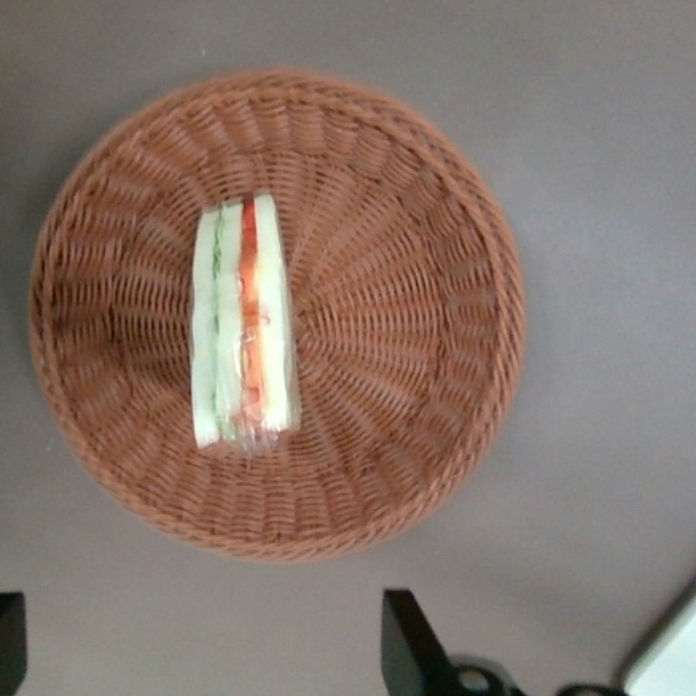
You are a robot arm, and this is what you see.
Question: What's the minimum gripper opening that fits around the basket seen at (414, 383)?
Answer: 0.288 meters

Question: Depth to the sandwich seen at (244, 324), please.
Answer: 0.324 meters

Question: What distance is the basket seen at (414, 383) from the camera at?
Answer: 0.409 meters

